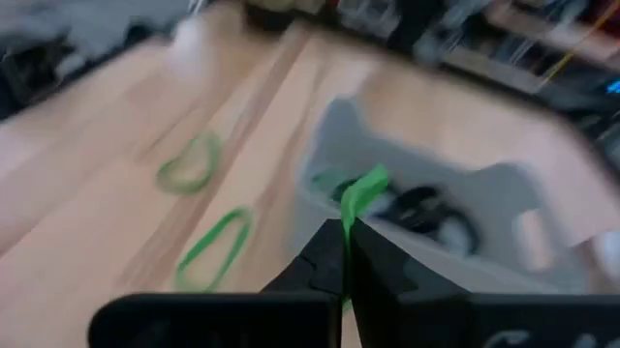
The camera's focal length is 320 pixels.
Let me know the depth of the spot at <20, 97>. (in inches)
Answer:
Roughly 10.3 in
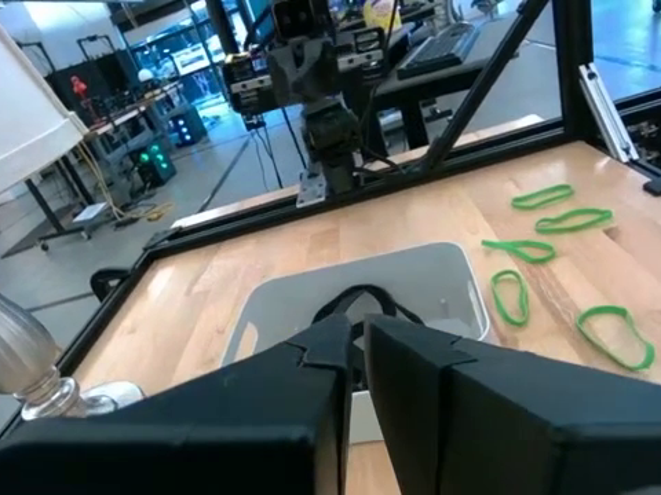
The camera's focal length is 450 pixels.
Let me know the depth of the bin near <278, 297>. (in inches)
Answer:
Roughly 16.7 in
